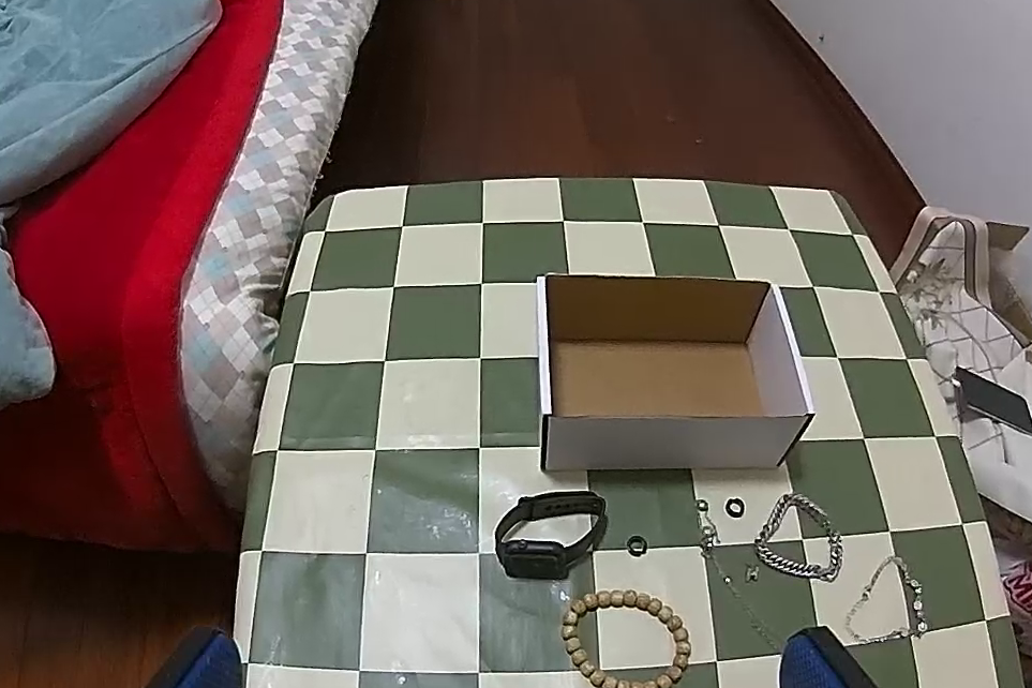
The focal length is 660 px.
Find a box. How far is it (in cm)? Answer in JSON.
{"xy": [653, 372], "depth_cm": 50.3}
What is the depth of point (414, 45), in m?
1.670
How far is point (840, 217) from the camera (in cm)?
60.8
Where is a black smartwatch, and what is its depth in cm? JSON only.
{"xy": [546, 561], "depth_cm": 40.9}
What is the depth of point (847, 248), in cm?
58.2
